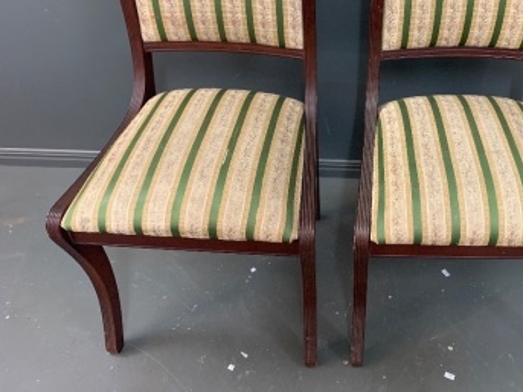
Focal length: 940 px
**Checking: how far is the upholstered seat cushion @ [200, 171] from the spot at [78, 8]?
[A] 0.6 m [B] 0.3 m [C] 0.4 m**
[A] 0.6 m

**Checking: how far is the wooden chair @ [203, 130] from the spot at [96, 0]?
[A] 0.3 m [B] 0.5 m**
[B] 0.5 m

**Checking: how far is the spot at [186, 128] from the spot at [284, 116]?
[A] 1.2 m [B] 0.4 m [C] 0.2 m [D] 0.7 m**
[C] 0.2 m

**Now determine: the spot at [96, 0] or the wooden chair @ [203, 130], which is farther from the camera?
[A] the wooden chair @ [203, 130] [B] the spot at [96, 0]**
[B] the spot at [96, 0]

